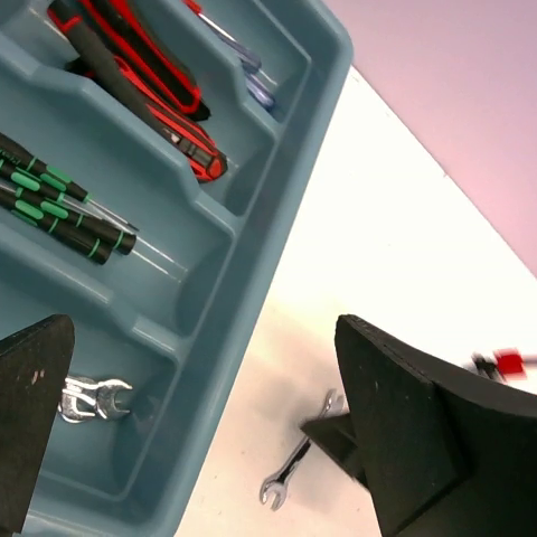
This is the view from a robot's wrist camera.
Imagine arms parked at each side of the frame. Which arm, right or left, would need to stretch more to reach the small screwdrivers at [38, 190]? Answer: Right.
If sunlight bounced off a mirror at the pliers at [144, 78] and landed on the small screwdrivers at [38, 190], which way in the frame would the reflected light travel, right or left? Answer: Left.
